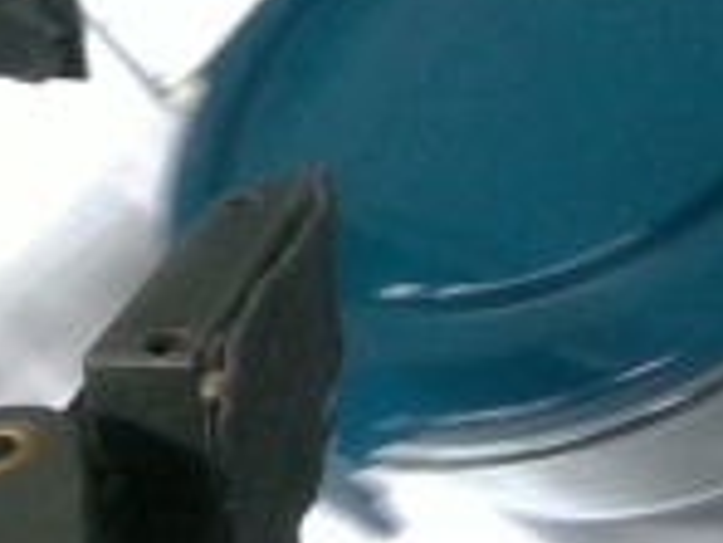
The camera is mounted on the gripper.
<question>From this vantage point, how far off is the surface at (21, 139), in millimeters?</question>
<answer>Approx. 440 millimeters</answer>
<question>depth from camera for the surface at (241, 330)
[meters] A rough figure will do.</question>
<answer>Approx. 0.08 meters</answer>
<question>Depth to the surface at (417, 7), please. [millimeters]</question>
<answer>Approx. 207 millimeters</answer>
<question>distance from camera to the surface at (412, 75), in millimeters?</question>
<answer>Approx. 197 millimeters</answer>
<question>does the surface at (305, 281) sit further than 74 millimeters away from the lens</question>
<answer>Yes</answer>
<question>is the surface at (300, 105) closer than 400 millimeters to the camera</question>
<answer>Yes</answer>
